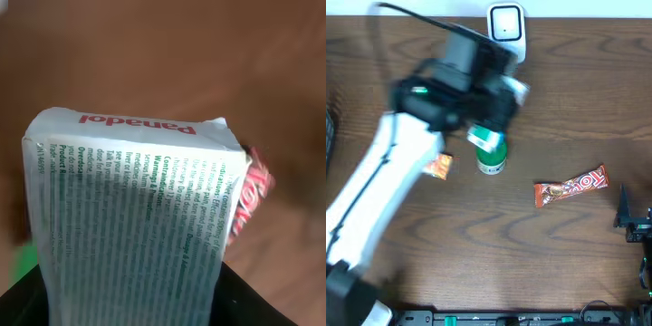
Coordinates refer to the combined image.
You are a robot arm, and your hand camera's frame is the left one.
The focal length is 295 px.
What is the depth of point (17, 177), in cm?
30.4
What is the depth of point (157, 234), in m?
0.072
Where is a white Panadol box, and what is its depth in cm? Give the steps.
Position in the image: (124, 227)
Endpoints: (30, 216), (234, 216)
Size in the image = 234 - 30 = 204 px
True size ≈ 5.0 cm
Distance from the camera = focal length · true size / size in the image = 295 · 5.0 / 204 = 7.2 cm
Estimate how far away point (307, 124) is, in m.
0.392
